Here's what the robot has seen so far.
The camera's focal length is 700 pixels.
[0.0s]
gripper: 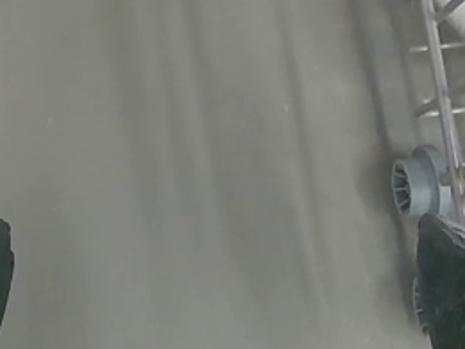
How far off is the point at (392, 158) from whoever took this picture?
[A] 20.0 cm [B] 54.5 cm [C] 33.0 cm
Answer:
[C]
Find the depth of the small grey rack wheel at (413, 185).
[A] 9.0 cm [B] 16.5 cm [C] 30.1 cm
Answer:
[C]
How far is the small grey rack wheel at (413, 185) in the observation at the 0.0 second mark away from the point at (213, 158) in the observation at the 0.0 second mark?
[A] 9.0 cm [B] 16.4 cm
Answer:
[A]
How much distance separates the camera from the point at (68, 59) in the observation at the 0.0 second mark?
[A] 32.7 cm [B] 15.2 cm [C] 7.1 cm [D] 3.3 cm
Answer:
[A]
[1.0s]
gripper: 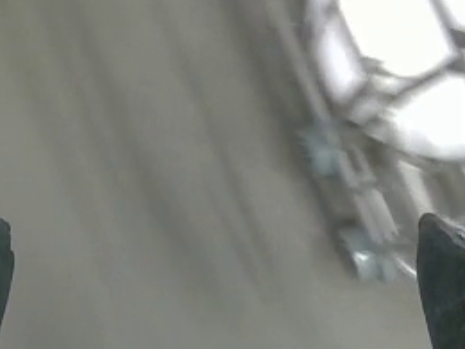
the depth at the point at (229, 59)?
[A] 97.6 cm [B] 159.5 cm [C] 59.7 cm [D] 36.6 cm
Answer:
[D]
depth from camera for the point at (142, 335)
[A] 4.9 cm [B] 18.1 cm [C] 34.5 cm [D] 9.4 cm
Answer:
[C]
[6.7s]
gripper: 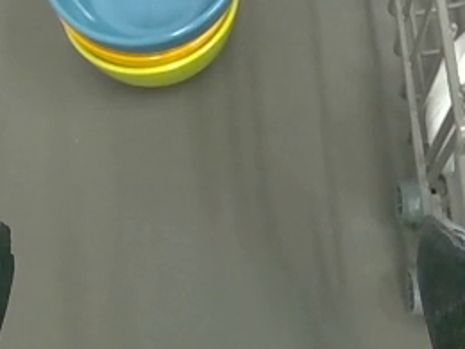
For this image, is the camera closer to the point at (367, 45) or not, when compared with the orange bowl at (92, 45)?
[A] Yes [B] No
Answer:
[B]
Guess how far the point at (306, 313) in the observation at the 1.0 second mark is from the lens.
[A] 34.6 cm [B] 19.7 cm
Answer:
[A]
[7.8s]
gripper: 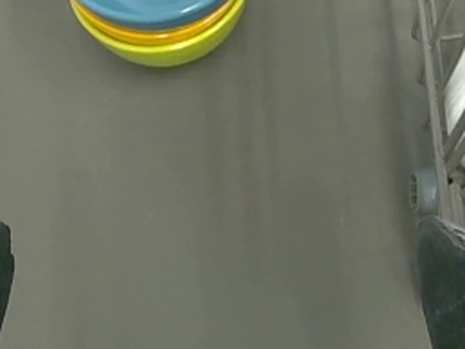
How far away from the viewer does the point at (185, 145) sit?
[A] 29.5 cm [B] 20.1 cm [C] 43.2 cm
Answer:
[C]
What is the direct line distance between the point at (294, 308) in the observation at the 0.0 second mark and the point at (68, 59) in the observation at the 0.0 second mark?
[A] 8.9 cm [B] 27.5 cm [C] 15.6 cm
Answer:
[C]
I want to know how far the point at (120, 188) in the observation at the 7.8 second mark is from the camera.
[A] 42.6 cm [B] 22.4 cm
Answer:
[A]
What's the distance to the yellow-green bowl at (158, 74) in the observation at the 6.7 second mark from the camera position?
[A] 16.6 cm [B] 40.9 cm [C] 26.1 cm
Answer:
[B]
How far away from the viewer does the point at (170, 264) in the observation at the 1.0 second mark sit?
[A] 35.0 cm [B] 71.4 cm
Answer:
[A]
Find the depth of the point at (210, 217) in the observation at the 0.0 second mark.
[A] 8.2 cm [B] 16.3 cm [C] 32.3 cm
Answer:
[C]
